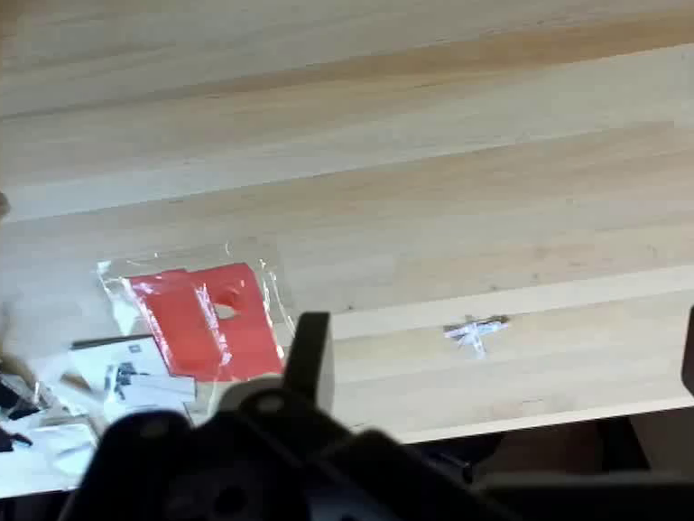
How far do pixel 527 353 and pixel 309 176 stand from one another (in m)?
0.320

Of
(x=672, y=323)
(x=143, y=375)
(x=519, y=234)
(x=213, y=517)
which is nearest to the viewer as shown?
(x=213, y=517)

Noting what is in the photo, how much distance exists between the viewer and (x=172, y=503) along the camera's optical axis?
0.332ft

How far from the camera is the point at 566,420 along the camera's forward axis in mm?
794

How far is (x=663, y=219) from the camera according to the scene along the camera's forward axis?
2.058ft

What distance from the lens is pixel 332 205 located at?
631 millimetres

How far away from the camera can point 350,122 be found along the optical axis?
582mm

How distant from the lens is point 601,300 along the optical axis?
0.687 meters

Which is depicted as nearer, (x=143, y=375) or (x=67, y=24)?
(x=67, y=24)

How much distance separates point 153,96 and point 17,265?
0.811 feet

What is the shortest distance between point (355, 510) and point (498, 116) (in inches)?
20.77

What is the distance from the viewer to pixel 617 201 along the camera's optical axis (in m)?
0.617

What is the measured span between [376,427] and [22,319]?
41.6 centimetres

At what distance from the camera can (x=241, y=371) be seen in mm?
759

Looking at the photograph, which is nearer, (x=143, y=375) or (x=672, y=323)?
(x=672, y=323)

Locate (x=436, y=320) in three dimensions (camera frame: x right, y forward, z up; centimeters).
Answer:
(9.7, 70.9, -6.5)

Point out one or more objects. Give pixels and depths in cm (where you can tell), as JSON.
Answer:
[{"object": "clear bag", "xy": [207, 319]}, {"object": "small shiny scrap", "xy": [476, 333], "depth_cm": 71.8}]

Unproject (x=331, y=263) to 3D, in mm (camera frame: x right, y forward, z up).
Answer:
(-15, 670, -3)
